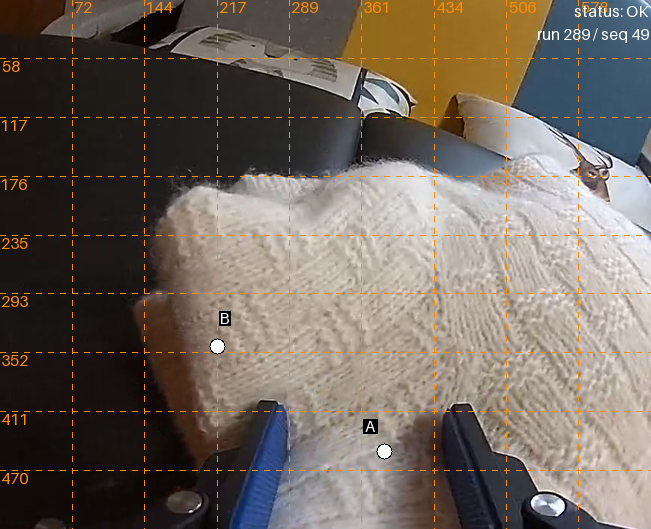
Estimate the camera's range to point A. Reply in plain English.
Roughly 0.114 m from the viewpoint.

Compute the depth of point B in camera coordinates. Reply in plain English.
It's about 0.132 m away.

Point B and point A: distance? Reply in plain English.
My estimate is 0.056 m.

